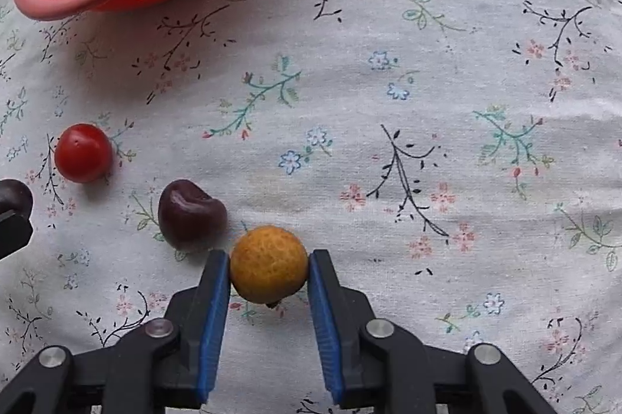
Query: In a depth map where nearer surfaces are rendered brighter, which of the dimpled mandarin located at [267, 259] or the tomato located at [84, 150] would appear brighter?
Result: the dimpled mandarin
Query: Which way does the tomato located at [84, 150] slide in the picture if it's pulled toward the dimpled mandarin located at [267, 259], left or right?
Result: right
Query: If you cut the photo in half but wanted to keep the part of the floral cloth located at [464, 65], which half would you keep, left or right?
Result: right
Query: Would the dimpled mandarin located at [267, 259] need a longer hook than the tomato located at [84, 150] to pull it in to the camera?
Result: no
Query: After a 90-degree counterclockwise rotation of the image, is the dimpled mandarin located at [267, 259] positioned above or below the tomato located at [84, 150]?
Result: above
